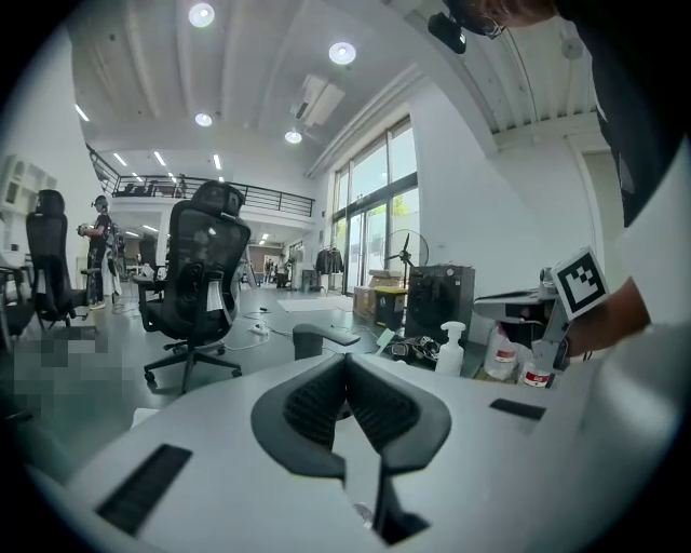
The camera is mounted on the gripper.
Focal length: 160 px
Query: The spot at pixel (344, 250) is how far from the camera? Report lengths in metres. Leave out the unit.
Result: 5.07
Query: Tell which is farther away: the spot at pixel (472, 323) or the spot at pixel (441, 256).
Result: spot at pixel (441, 256)
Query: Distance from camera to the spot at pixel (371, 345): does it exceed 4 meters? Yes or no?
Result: no
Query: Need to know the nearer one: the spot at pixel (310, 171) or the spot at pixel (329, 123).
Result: spot at pixel (329, 123)
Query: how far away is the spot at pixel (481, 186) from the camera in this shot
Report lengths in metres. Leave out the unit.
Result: 1.75
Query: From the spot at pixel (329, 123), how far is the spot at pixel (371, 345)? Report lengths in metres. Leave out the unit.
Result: 6.26
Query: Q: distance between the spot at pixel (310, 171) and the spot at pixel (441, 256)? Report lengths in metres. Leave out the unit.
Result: 6.09
